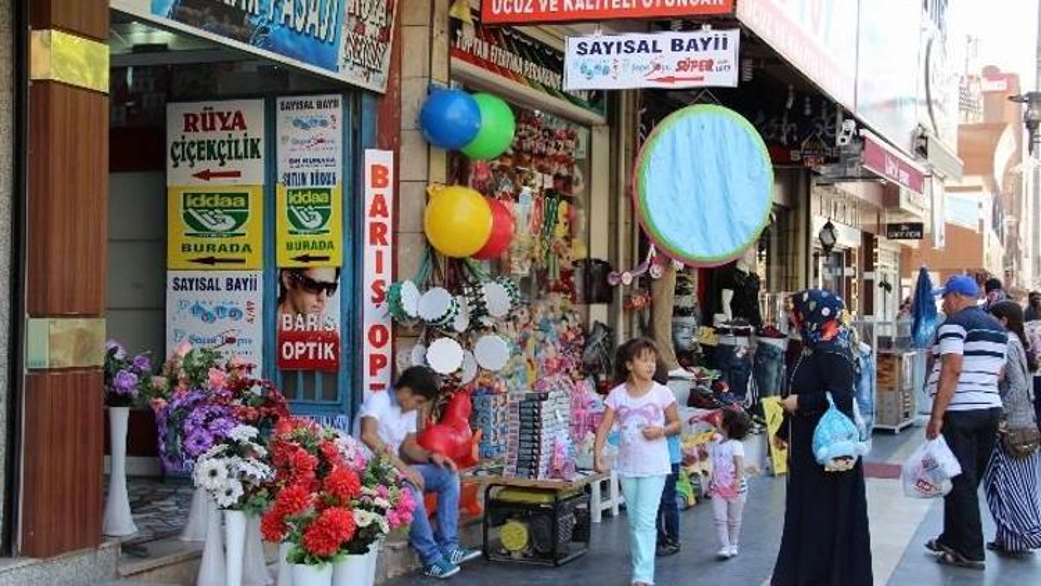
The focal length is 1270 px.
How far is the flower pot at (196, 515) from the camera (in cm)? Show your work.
Edges: (202, 490), (186, 542)
Physical span ≈ 28.4 cm
Apparent span = √((202 − 186)² + (542 − 490)²) = 54 px
Depth = focal length × physical span / apparent span = 1270 × 28.4 / 54 = 667.9 cm
